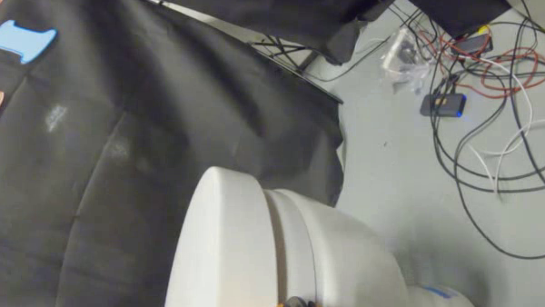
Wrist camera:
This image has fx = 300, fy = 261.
Estimate the camera's range to point (120, 302). Give it in mm.

573 mm

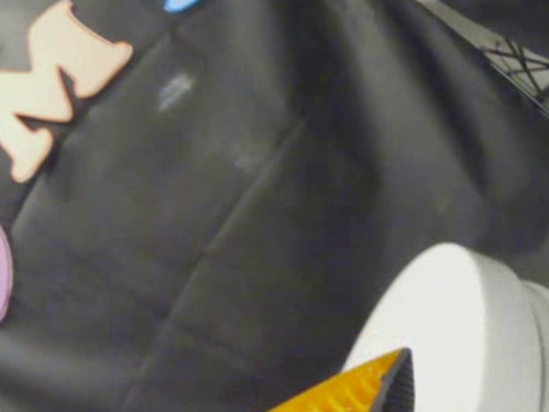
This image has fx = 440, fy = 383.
Estimate the camera's range to point (523, 261). Give it in mm.

801 mm

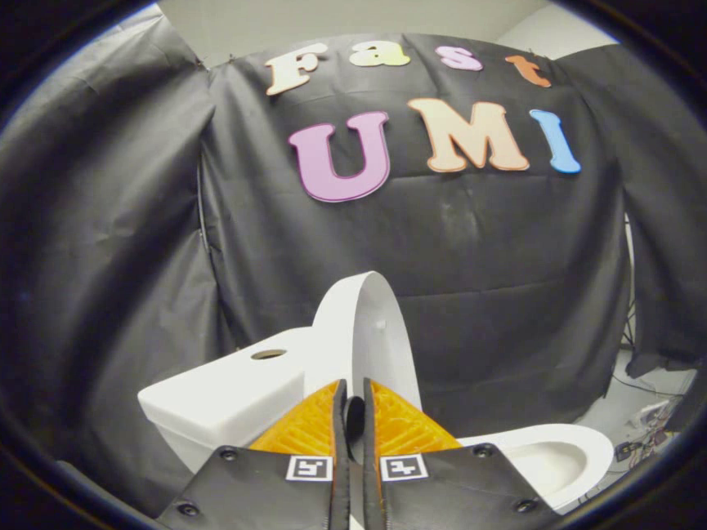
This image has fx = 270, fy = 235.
Estimate the camera's range to point (247, 220). Give it in mm.

707 mm

